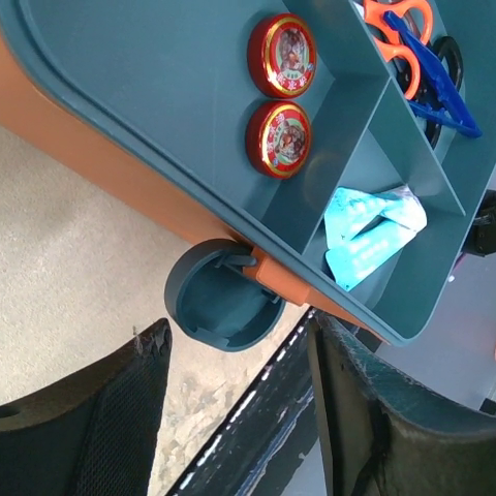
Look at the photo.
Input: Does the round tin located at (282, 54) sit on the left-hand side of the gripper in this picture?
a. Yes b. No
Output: b
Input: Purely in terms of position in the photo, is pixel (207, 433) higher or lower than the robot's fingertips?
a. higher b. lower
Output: b
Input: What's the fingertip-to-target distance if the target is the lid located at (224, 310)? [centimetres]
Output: 1.2 centimetres.
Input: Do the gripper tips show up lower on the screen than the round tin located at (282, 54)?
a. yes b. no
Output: a
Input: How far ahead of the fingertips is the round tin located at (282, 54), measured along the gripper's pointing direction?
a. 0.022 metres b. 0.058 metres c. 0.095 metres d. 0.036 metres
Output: b
